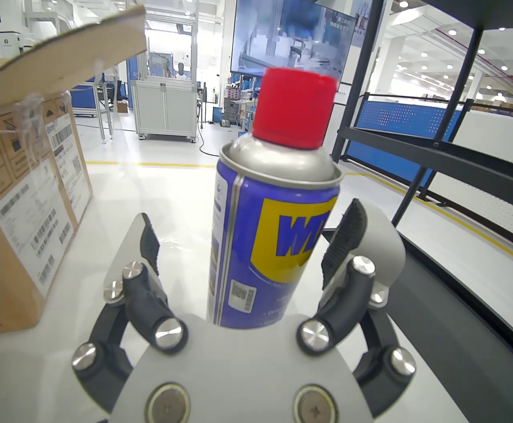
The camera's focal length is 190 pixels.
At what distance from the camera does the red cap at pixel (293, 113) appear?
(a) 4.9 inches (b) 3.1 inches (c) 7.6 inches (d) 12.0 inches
(b) 3.1 inches
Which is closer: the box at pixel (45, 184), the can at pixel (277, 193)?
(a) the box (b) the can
(b) the can
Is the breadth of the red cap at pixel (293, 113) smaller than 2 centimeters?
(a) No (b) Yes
(a) No
